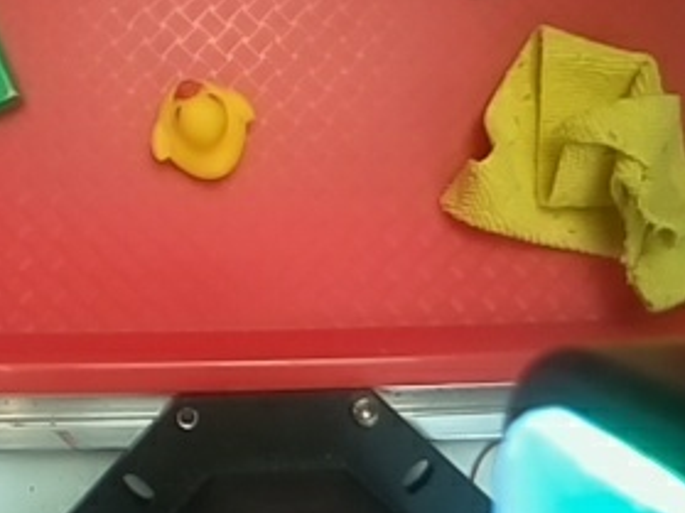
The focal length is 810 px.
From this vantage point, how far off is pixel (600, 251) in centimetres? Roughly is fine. 30
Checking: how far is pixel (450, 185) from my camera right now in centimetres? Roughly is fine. 30
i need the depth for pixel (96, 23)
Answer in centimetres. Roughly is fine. 27
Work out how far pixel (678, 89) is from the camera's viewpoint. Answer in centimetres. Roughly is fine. 31
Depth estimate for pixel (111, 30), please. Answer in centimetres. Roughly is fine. 27
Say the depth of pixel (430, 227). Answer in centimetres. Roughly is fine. 29
